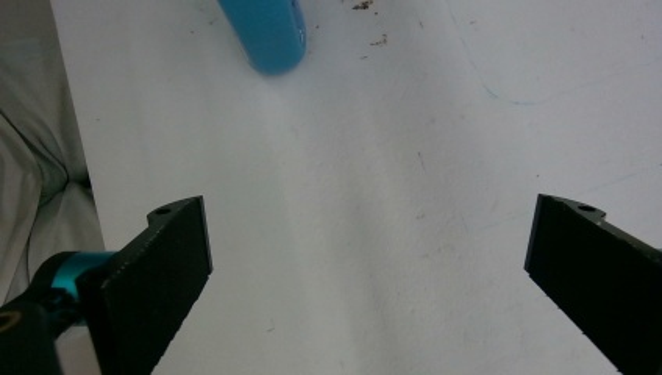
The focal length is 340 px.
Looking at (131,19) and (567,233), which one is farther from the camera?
(131,19)

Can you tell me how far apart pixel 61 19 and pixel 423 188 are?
316mm

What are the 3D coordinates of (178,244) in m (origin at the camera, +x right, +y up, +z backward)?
(-0.038, -0.014, -0.085)

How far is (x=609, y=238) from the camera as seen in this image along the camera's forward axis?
6.9 centimetres

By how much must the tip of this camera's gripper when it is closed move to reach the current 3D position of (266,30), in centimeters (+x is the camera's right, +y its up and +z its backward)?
(-4.6, 9.7, -8.3)

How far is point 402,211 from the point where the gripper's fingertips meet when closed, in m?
0.136

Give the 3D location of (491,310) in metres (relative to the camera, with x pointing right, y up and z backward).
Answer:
(0.110, -0.084, -0.231)

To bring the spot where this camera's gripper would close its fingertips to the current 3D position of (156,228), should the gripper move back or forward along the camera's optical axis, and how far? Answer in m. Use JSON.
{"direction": "back", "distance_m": 0.034}

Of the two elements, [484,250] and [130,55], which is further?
[130,55]

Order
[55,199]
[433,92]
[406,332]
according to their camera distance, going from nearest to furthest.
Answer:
[406,332] → [433,92] → [55,199]

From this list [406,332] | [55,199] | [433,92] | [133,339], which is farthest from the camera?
[55,199]

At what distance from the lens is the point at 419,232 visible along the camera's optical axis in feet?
0.785

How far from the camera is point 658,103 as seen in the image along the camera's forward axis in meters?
0.244

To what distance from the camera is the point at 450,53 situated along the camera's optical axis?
0.255 metres

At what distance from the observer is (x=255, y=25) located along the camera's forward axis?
0.190 metres

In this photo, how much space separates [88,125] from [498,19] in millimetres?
325

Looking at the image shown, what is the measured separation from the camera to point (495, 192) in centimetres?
24.1

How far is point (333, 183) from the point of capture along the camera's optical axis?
0.246 m

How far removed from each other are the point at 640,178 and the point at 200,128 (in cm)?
32.0

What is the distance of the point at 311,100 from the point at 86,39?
189 mm

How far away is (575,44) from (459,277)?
195 millimetres

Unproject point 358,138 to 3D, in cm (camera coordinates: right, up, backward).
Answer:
(2.0, 3.6, -25.0)

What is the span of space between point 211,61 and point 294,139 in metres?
0.091

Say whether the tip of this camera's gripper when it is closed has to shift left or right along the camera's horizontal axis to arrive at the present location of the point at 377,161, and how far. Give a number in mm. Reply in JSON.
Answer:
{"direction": "right", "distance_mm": 25}

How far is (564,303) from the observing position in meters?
0.082

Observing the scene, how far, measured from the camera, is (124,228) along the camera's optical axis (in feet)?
0.812
